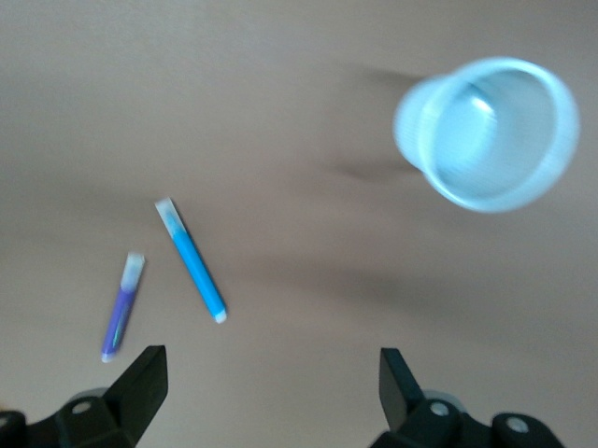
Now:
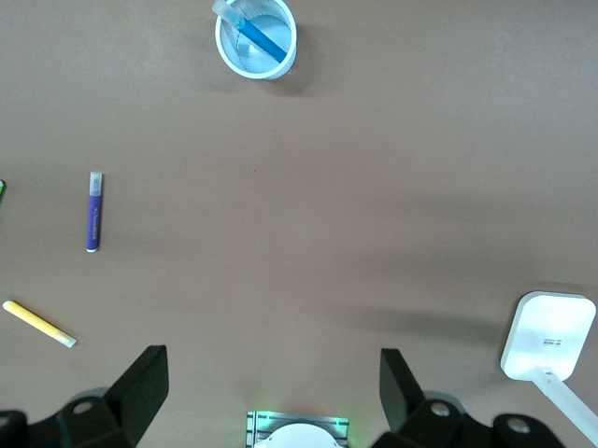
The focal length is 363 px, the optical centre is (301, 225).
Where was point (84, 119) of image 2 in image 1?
[136, 177]
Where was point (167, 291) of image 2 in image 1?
[209, 425]
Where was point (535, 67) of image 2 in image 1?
out of view
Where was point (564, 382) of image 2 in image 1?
out of view
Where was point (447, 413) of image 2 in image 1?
on the gripper
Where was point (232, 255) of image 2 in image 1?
[315, 396]
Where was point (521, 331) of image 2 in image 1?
out of view
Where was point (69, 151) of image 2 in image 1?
[102, 220]
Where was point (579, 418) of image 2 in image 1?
out of view
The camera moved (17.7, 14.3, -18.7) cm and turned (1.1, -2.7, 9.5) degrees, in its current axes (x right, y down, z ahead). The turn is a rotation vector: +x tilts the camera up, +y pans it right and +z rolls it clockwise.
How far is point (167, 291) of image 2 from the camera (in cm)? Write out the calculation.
Same point in image 1: (209, 425)
Lens distortion: small
Without the rotation = (209, 425) rotated by (-1.1, 2.7, -9.5) degrees = (261, 444)
Parallax in y = 444 - 291 = 153 px
Pixels from centre = 444 - 225 = 219 px
Depth = (focal length * move down - pixels from centre * move ahead) / parallax = (363 * 14.3 - 219 * (-18.7)) / 153 = (5190.9 - (-4095.3)) / 153 = 9286.2 / 153 = 60.7 cm
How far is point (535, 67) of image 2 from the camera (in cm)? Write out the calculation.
Same point in image 1: out of view, so can't triangulate
Estimated depth ~ 48.3 cm
